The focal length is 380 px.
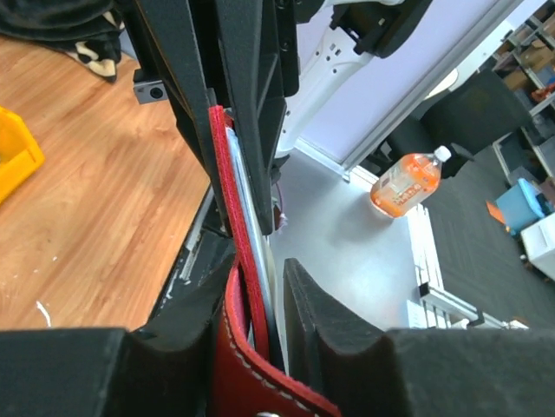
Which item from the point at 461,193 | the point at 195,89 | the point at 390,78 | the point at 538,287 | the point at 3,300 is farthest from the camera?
the point at 461,193

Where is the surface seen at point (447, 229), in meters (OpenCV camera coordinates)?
(1.353, 0.170, 3.015)

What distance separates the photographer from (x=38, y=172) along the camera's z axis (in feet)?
1.68

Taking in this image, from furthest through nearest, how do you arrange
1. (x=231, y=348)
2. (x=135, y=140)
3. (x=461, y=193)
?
(x=461, y=193) → (x=135, y=140) → (x=231, y=348)

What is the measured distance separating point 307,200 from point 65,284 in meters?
0.50

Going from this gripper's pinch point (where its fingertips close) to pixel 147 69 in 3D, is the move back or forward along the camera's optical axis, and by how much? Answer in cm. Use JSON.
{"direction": "forward", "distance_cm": 2.2}

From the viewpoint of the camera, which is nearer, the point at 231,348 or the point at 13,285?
the point at 231,348

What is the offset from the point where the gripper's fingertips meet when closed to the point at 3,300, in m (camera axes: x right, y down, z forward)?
(-0.300, 0.082, 0.251)

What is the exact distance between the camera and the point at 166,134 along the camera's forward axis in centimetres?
69.6

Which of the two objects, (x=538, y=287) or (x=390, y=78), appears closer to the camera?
(x=390, y=78)

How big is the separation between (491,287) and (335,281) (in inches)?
102.91

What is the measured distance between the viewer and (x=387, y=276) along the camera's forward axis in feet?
2.64

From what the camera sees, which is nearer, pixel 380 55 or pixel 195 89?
pixel 195 89

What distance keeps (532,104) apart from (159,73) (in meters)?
5.75

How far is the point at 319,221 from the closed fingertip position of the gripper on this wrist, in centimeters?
64.8

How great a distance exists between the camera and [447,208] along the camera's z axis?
3.26m

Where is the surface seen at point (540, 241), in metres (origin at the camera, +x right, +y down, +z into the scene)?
(2.258, 0.287, 3.261)

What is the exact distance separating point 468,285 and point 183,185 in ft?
8.47

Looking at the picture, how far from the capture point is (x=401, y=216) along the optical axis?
98.8cm

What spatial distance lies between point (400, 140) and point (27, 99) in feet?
7.12

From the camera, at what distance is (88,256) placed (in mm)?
481

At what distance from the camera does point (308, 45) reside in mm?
796

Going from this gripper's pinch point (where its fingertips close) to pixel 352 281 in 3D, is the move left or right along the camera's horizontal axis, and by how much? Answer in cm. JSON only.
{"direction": "right", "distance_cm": 15.2}

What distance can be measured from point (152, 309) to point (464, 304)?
0.69m

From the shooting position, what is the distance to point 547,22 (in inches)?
205.55

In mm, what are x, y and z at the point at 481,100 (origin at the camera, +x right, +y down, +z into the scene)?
(1345, -712, 2506)

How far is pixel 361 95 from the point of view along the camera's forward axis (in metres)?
0.84
